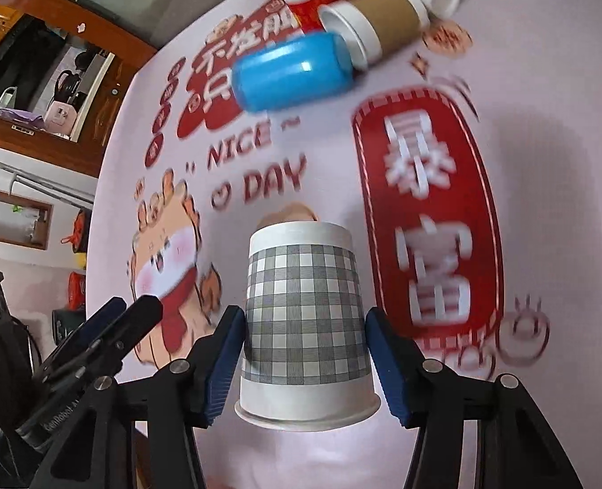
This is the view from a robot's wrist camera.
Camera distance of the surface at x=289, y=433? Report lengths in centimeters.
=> In this image, the depth of the surface at x=289, y=433 is roughly 20 centimeters.
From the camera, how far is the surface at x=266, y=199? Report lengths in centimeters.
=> From the lens, the surface at x=266, y=199 is about 25 centimeters away.
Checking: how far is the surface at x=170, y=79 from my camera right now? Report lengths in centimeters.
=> The camera is separated from the surface at x=170, y=79 by 43 centimeters.
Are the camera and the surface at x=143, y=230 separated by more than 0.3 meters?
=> Yep.
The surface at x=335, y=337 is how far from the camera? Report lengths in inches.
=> From where the picture was taken, the surface at x=335, y=337 is about 4 inches away.
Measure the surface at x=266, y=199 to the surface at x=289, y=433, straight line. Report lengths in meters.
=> Between the surface at x=266, y=199 and the surface at x=289, y=433, the distance is 0.22 meters.
